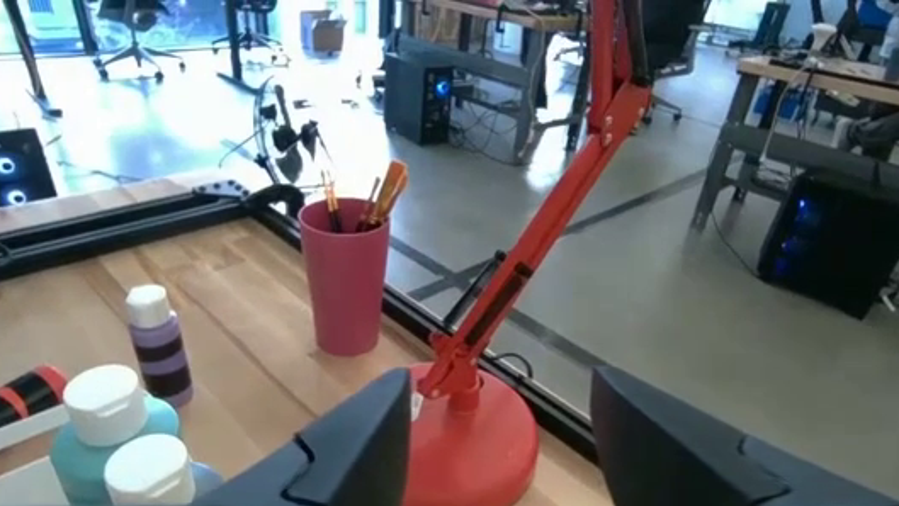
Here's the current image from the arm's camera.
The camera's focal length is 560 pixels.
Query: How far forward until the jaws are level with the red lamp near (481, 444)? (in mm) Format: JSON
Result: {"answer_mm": 244}
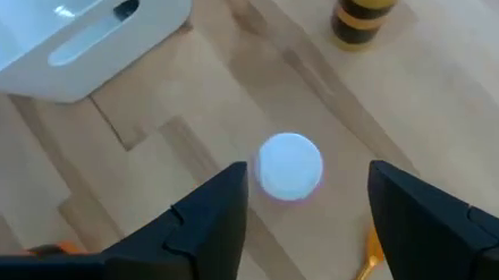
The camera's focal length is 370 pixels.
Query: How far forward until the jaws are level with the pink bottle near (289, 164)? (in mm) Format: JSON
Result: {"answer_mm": 34}
